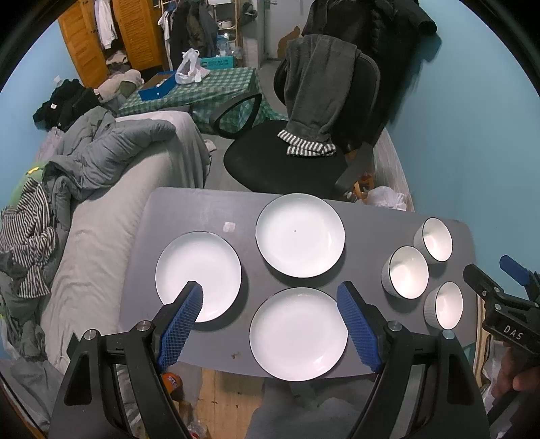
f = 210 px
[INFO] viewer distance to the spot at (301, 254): 40.4 cm
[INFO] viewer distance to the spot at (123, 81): 113.5 cm
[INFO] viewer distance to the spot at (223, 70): 133.9 cm
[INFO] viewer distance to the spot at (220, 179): 131.9 cm
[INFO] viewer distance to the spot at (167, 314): 8.2 cm
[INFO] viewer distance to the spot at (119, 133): 67.8 cm
